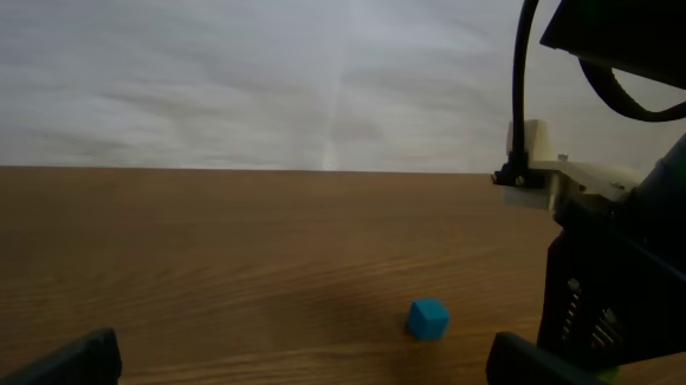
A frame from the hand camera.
the small blue cube at (428, 318) L/R: Right.
